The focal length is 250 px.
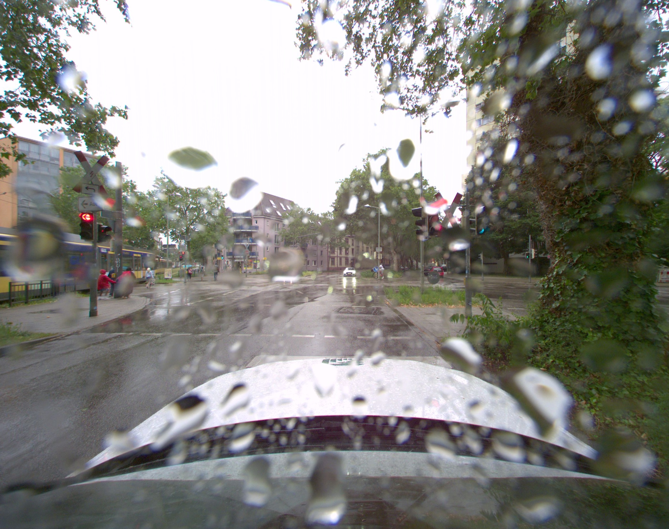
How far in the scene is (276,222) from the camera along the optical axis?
56.7 metres

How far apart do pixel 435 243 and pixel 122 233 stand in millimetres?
9840

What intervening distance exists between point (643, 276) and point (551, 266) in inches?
730

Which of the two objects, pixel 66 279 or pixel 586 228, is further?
pixel 586 228

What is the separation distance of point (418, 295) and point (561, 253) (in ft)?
109

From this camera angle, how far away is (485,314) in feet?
23.9

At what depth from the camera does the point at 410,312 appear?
26.1 feet

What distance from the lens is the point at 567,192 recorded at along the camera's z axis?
26.7 metres

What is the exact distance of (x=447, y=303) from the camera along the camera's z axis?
9193 mm

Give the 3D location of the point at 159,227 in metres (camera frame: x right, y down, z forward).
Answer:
(-22.04, -4.32, 30.65)

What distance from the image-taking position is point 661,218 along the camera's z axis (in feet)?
67.6

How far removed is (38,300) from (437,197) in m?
17.2

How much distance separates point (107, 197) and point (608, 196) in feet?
116

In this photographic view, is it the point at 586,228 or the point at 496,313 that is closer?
the point at 496,313

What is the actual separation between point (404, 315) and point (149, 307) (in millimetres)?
9318

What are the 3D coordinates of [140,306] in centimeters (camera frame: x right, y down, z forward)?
(-761, 165, 958)

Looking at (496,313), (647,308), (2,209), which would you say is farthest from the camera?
(2,209)

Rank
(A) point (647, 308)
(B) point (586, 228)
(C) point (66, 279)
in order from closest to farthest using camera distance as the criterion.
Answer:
(A) point (647, 308), (C) point (66, 279), (B) point (586, 228)

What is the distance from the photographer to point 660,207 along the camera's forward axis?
21276 millimetres

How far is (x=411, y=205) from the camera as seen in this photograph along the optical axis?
284 inches

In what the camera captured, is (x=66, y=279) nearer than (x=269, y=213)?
Yes

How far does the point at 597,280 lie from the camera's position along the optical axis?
22633mm

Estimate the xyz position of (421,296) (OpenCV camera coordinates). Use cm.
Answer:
(332, 135, 1006)
